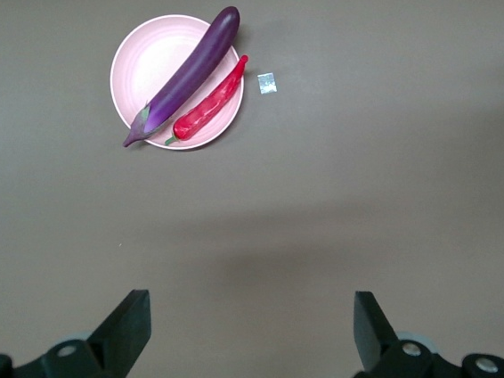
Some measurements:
Input: In the eye-in-hand camera, how far vertically is the red chili pepper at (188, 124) from the gripper's approach line in millimetres? Answer in a sentence.
Output: Offset is 96 mm up.
Input: distance gripper fingertips→the purple eggplant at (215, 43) in millimetres? Tell me briefly.
Output: About 394 mm from the purple eggplant.
Input: What is the projected distance from the fingertips to the red chili pepper along the approach direction in millimetres? Tell me briefly.
Output: Approx. 357 mm.
Input: From the wrist camera view, is the red chili pepper on the gripper's left side?
Output: yes
